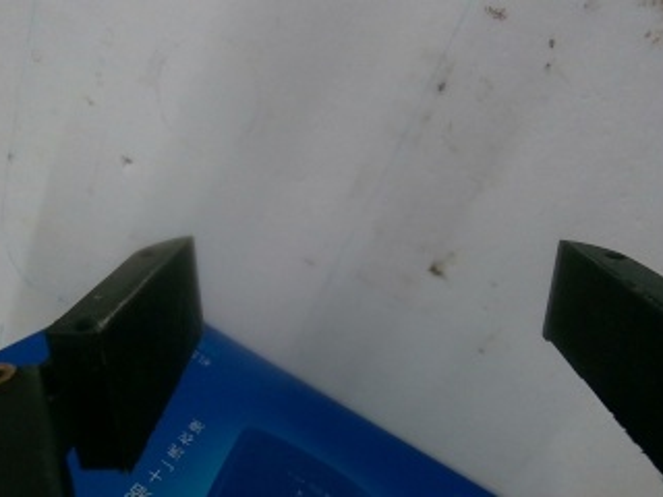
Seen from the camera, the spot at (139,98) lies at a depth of 0.208 metres.
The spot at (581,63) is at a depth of 0.165 metres.
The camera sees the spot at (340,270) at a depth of 0.207 metres.
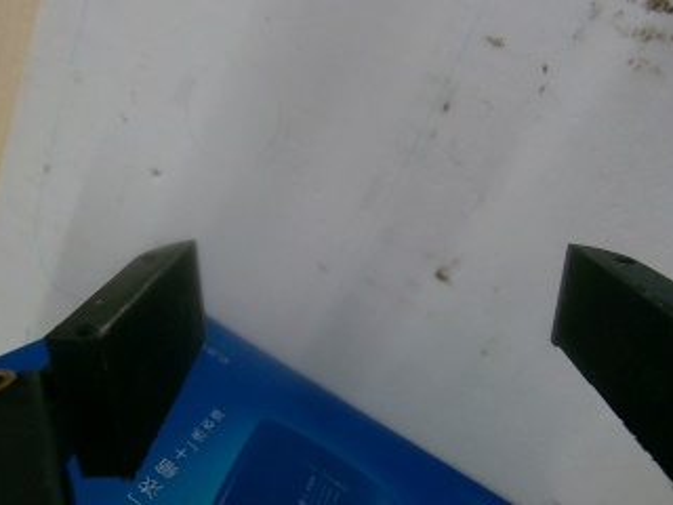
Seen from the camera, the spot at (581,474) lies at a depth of 0.220 metres.
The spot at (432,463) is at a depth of 0.227 metres.
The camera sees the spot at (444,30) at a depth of 0.194 metres.
